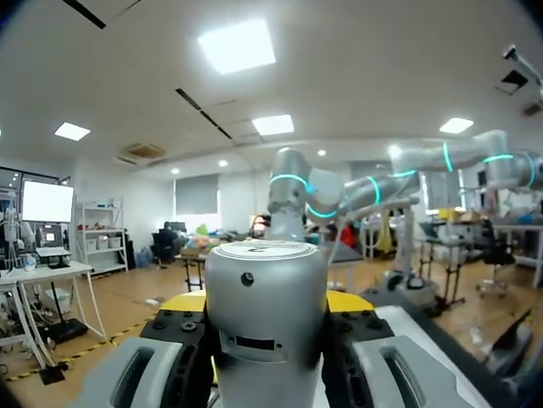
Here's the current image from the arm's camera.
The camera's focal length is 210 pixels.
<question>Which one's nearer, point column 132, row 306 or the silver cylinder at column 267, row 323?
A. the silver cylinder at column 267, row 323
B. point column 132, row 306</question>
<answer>A. the silver cylinder at column 267, row 323</answer>
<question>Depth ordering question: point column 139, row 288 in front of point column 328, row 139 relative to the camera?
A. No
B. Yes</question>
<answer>B. Yes</answer>
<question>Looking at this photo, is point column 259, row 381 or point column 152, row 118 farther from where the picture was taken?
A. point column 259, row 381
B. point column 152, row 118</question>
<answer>B. point column 152, row 118</answer>
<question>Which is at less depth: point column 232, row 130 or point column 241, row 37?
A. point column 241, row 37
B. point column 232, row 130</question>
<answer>A. point column 241, row 37</answer>
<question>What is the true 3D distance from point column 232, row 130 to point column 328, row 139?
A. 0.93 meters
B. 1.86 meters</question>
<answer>B. 1.86 meters</answer>
